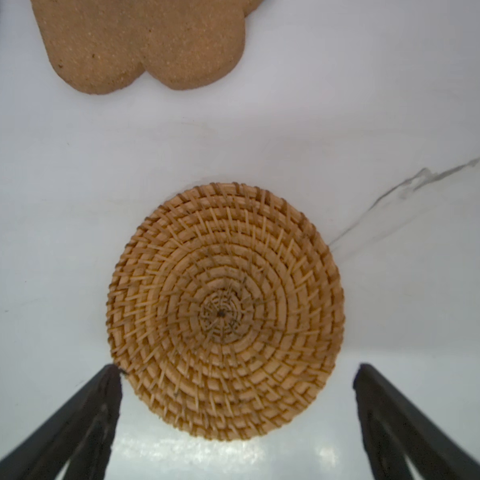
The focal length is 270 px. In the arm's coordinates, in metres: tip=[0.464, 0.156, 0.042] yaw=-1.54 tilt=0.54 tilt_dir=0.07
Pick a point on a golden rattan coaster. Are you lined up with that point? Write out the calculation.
Golden rattan coaster: pixel (225, 305)
Going straight down, the gripper lands at: (239, 358)
Offset right in the image: about -0.006 m
Offset up in the image: about 0.021 m
Image right, in the arm's axes = (cos(yaw), sin(yaw)) = (cos(-1.54), sin(-1.54)) = (0.031, -1.000)
Image up, in the arm's axes = (-sin(yaw), cos(yaw)) = (1.000, 0.031)
Move = offset right * image right + offset up * image up = -0.006 * (0.031, -1.000) + 0.021 * (1.000, 0.031) = (0.021, 0.007) m
Goal = tip + move = (0.464, 0.156) + (0.021, 0.007) = (0.485, 0.163) m
Length of the move = sqrt(0.021^2 + 0.007^2) = 0.022 m
Lined up (within 0.02 m)? 0.022 >= 0.02, so no
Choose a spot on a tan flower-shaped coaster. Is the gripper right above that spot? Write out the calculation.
Tan flower-shaped coaster: pixel (107, 41)
Going straight down, the gripper lands at: (239, 358)
Offset right in the image: about -0.061 m
Offset up in the image: about 0.133 m
Image right, in the arm's axes = (cos(yaw), sin(yaw)) = (cos(-1.54), sin(-1.54)) = (0.031, -1.000)
Image up, in the arm's axes = (-sin(yaw), cos(yaw)) = (1.000, 0.031)
Move = offset right * image right + offset up * image up = -0.061 * (0.031, -1.000) + 0.133 * (1.000, 0.031) = (0.131, 0.065) m
Goal = tip + move = (0.464, 0.156) + (0.131, 0.065) = (0.595, 0.221) m
Length of the move = sqrt(0.131^2 + 0.065^2) = 0.146 m
Lined up (within 0.02 m)? 0.146 >= 0.02, so no
